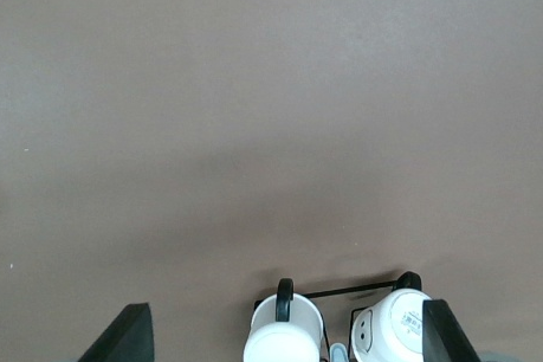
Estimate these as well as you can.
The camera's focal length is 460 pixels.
Could you work out how far sideways the hand needs to shift to line up with the cup located at 283,347? I need it in metres. Left 0.026 m.
would 0.2 m of forward travel leave the gripper short of the cup located at 283,347
(yes/no) Yes.
